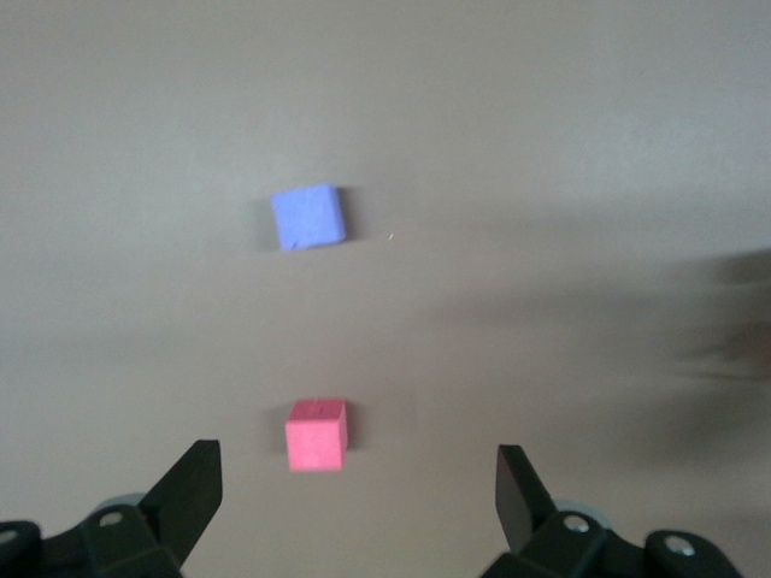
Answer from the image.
Prompt: What left/right and up/down correction puts the purple-blue cube @ x=309, y=213 dead ahead of the jaws in m?
Response: It needs 0.072 m left and 0.116 m up.

Prompt: How big is the sideways gap from the hand to the red-pink cube @ x=317, y=428, and which way in m?
Response: Something like 0.070 m left.

Prompt: Project the fingertip-to-purple-blue cube @ x=309, y=213 vector onto the approach axis: how long is it in m?
Response: The purple-blue cube @ x=309, y=213: 0.323 m.

